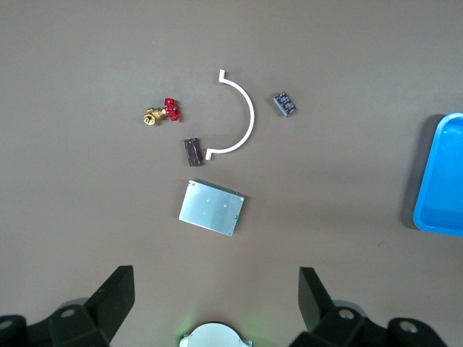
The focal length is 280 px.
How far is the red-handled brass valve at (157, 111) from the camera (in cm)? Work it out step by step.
Actual size: about 7.2 cm
Edge pixels: (146, 113), (178, 108)
Size in pixels = sqrt((178 - 146)^2 + (113 - 108)^2) = 32 px
Depth = focal length * actual size / size in pixels = 280 * 7.2 / 32 = 63.0 cm
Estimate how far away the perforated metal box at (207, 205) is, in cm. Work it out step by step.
Actual size: about 12.9 cm
Edge pixels: (185, 198), (238, 215)
Size in pixels = sqrt((238 - 185)^2 + (215 - 198)^2) = 56 px
Depth = focal length * actual size / size in pixels = 280 * 12.9 / 56 = 64.5 cm
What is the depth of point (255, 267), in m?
0.700
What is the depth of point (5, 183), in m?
0.701
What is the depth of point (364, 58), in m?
0.595
